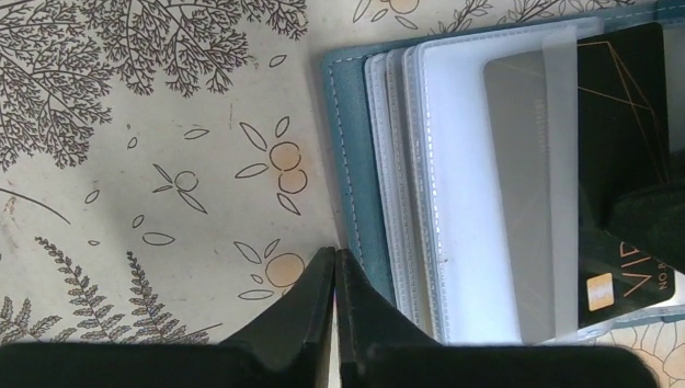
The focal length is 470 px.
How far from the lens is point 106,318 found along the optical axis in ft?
0.499

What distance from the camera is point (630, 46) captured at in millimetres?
127

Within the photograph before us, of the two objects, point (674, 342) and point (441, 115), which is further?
point (674, 342)

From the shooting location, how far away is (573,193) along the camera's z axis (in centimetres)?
13.4

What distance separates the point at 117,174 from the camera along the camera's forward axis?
0.144 m

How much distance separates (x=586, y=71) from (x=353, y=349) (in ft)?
0.335

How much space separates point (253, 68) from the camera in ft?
0.459

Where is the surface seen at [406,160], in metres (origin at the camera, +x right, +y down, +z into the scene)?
(0.018, -0.010, 0.135)

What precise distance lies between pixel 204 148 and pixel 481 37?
0.086 m

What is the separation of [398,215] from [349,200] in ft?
0.057

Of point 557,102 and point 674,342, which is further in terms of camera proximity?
point 674,342

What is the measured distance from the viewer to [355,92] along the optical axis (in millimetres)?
140

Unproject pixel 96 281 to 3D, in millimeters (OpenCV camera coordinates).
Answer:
(-79, 28, 150)

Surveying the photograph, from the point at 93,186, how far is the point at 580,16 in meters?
0.157

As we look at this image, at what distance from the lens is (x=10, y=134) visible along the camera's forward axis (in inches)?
5.51

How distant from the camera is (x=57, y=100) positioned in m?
0.139

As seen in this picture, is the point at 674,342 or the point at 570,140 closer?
the point at 570,140

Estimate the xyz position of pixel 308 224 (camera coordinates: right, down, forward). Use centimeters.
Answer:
(-1.1, 1.0, 15.0)

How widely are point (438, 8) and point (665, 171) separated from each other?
0.082 m

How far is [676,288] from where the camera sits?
153 mm
